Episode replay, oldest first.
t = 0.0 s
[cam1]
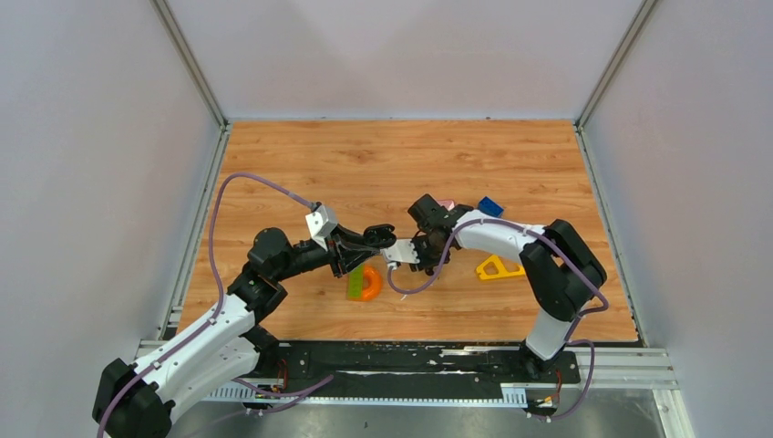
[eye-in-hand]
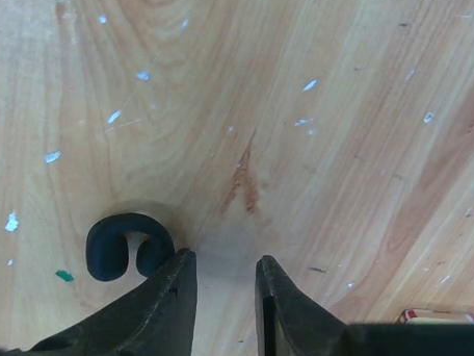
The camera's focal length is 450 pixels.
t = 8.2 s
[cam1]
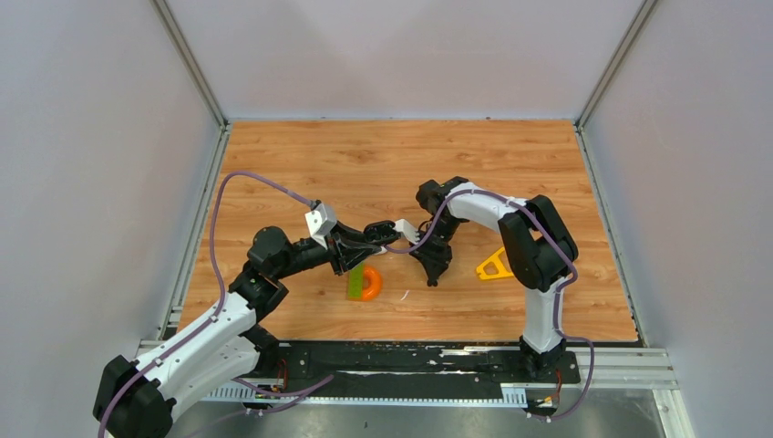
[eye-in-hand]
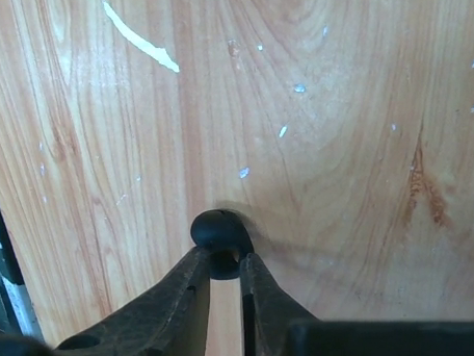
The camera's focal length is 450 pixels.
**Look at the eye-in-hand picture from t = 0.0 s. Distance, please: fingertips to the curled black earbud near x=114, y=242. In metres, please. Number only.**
0.036

